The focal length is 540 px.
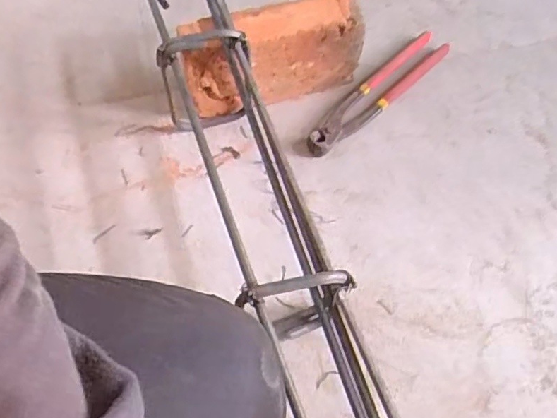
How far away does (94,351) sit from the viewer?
0.257m

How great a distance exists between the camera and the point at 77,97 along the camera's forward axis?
632 millimetres

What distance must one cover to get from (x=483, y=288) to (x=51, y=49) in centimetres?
56.1

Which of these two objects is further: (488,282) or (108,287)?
(488,282)

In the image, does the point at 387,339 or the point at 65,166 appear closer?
the point at 387,339

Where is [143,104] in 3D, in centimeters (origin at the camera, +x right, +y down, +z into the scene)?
(-15.3, -11.9, 61.6)

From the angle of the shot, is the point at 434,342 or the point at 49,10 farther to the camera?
the point at 49,10

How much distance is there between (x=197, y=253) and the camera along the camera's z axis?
0.536 meters

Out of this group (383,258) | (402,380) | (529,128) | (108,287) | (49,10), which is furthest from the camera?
(49,10)

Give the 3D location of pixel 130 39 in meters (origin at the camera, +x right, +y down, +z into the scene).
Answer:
(-0.182, -0.209, 0.670)

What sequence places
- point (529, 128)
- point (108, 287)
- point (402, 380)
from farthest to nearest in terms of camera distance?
point (529, 128) → point (402, 380) → point (108, 287)

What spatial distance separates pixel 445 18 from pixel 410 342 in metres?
0.406

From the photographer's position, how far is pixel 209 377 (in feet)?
0.953

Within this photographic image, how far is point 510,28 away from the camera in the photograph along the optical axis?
0.664 meters

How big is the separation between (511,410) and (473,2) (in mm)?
486

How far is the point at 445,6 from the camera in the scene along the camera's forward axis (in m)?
0.678

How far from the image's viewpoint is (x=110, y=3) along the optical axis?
0.705m

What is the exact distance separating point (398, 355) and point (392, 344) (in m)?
0.010

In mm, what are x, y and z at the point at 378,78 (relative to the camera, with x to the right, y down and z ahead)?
(114, -150, 622)

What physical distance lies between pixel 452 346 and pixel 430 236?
11.0 centimetres

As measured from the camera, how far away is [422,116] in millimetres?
609

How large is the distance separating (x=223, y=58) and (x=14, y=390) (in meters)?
0.410

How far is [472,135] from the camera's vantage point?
1.979ft
